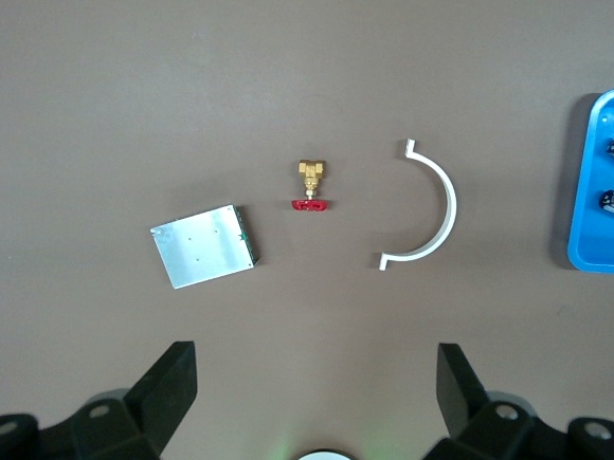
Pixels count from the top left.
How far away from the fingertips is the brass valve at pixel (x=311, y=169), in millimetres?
443 mm.
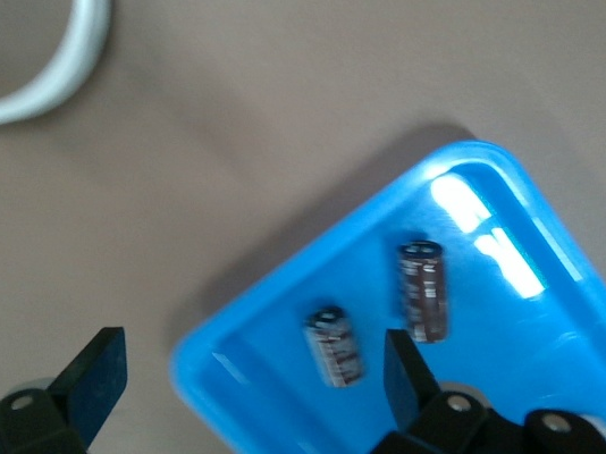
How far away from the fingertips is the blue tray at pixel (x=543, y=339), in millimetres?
251 mm.
